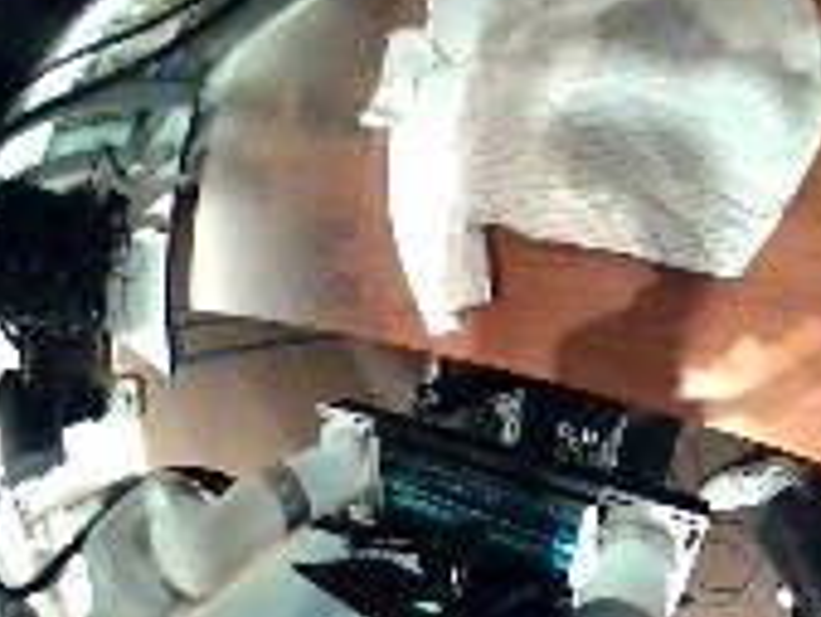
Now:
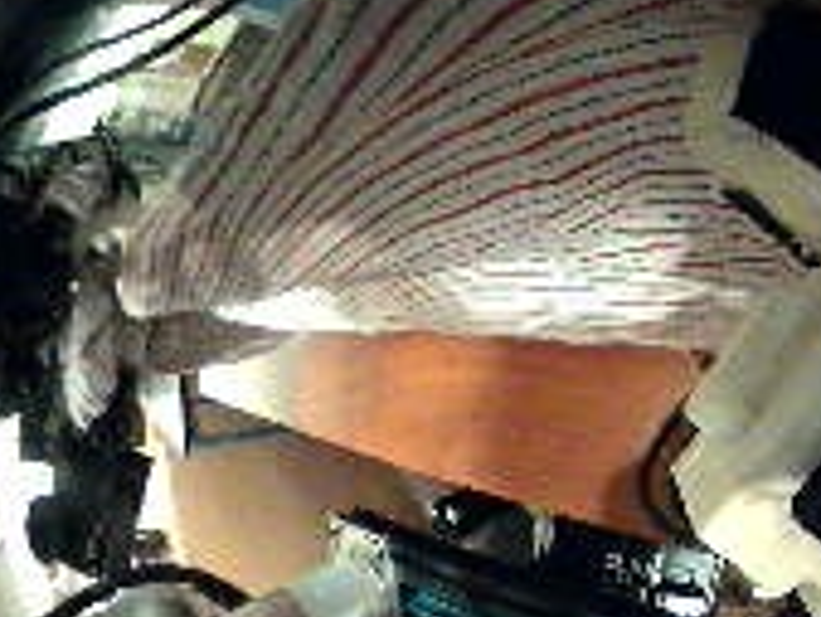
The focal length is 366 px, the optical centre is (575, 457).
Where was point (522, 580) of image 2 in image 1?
[490, 450]
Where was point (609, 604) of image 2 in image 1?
[563, 466]
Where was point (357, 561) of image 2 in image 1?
[345, 440]
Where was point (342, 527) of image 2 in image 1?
[332, 414]
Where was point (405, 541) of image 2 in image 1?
[390, 420]
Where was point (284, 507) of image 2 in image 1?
[257, 430]
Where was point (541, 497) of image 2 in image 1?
[509, 361]
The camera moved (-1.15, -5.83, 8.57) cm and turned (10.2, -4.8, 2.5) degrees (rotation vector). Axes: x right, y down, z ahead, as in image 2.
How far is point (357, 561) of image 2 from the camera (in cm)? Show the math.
Match in image 1: (345, 440)
Lens distortion: too large to triangulate
Estimated depth ≈ 44.1 cm
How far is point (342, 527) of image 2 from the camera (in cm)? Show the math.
Match in image 1: (332, 414)
Lens distortion: too large to triangulate
Estimated depth ≈ 45.9 cm
